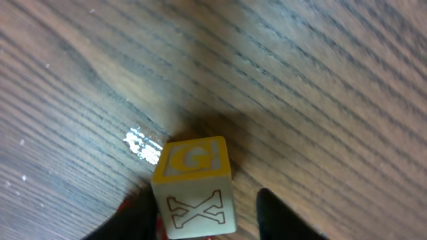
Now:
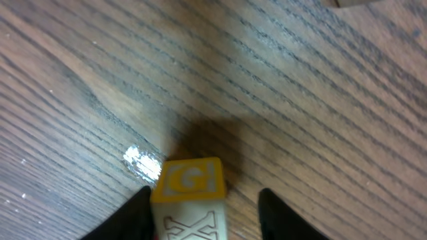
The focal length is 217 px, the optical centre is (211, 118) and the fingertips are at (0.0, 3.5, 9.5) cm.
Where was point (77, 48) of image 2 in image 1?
[73, 17]
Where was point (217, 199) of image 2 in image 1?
[223, 178]
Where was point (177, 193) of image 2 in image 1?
[180, 172]
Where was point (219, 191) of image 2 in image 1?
[225, 169]
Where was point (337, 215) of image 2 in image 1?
[347, 198]
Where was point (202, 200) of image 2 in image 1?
[207, 179]
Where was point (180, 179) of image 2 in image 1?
[183, 159]
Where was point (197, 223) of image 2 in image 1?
[202, 203]
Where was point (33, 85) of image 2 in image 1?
[27, 59]
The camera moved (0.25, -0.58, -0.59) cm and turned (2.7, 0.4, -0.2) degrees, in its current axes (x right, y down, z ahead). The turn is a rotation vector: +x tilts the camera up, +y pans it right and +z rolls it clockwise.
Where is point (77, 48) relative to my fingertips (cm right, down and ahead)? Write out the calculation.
Match in image 1: (73, 17)
Lens distortion: small
Without the rotation = (73, 17) rotated by (-2.7, -0.4, 0.2) degrees = (74, 28)
Disparity in y = 28 − 48 = -20 px
Pixels from centre = 28 − 118 = -90 px
Depth = (focal length × move down − pixels from centre × move ahead) / disparity = (217 × (-0.58) − (-90) × (-0.59)) / (-20) = (-125.86 − 53.1) / (-20) = -178.96 / (-20) = 8.9 cm
Right of the camera = (x − centre x) × depth / focal length = (77 − 211) × 8.9 / 217 = -5.5 cm
Down from the camera = (y − centre y) × depth / focal length = (48 − 118) × 8.9 / 217 = -2.9 cm
From the fingertips = (right, down, depth) − fingertips = (-5.5, -2.9, 8.9) − (0.0, 3.5, 9.5) = (-5.5, -6.4, -0.6) cm
Between the fingers? no
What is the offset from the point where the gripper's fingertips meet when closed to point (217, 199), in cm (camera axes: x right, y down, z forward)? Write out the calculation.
Match in image 1: (223, 178)
Lens distortion: small
Without the rotation = (223, 178) rotated by (-2.7, -0.4, 0.2) degrees = (221, 189)
Disparity in y = 189 − 199 = -10 px
Pixels from centre = 189 − 118 = 71 px
Depth = (focal length × move down − pixels from centre × move ahead) / disparity = (217 × (-0.58) − 71 × (-0.59)) / (-10) = (-125.86 − (-41.89)) / (-10) = -83.97 / (-10) = 8.4 cm
Right of the camera = (x − centre x) × depth / focal length = (217 − 211) × 8.4 / 217 = 0.2 cm
Down from the camera = (y − centre y) × depth / focal length = (199 − 118) × 8.4 / 217 = 3.1 cm
From the fingertips = (right, down, depth) − fingertips = (0.2, 3.1, 8.4) − (0.0, 3.5, 9.5) = (0.2, -0.4, -1.1) cm
Between the fingers? yes
